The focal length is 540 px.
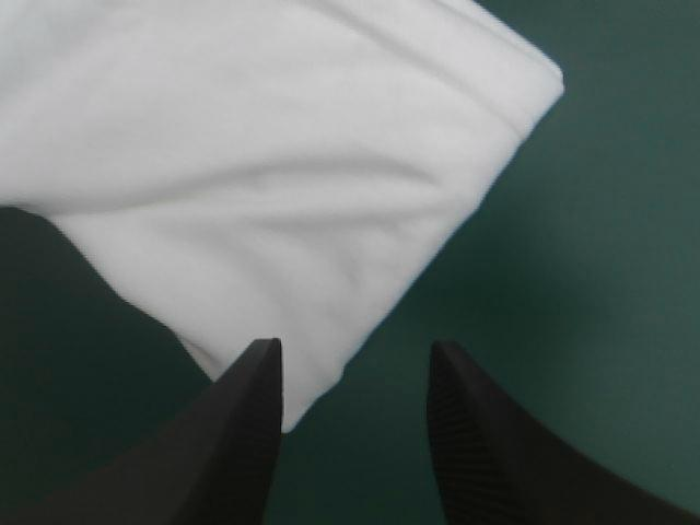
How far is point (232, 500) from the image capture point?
0.259 ft

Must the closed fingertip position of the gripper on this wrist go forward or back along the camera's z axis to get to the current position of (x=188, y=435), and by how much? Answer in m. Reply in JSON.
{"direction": "back", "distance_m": 0.043}

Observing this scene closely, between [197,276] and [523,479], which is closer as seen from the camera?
[523,479]

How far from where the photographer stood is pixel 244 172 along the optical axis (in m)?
0.17

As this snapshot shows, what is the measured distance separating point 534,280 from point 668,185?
4.8 cm

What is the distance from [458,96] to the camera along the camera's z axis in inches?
6.49

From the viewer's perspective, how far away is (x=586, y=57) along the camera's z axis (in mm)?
166

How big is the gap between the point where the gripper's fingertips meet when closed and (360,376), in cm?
7.7

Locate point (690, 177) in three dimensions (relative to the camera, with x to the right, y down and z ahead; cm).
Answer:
(10.1, -1.8, 16.2)

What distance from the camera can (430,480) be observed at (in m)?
0.19

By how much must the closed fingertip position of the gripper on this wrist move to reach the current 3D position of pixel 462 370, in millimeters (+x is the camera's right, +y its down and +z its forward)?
(20, -7, -21)

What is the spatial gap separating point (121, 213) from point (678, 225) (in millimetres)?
178

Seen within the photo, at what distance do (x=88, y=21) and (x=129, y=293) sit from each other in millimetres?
89

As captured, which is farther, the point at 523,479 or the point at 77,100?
the point at 77,100

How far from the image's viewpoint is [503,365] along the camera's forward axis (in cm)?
18.2

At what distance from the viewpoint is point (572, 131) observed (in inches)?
6.67

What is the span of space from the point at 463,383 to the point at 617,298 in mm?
98

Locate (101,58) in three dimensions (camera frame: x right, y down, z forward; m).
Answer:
(-0.077, -0.056, 0.170)

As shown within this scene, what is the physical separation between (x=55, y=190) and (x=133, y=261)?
34 millimetres

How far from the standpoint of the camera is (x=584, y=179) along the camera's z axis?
170 mm

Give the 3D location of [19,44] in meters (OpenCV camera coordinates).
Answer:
(-0.101, -0.059, 0.167)

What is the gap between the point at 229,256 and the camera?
18.5 cm

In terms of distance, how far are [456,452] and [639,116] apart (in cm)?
12.2

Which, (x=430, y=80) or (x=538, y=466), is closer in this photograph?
(x=538, y=466)

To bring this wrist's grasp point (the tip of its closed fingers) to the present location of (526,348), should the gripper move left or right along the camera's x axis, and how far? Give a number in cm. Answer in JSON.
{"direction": "right", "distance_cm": 5.8}
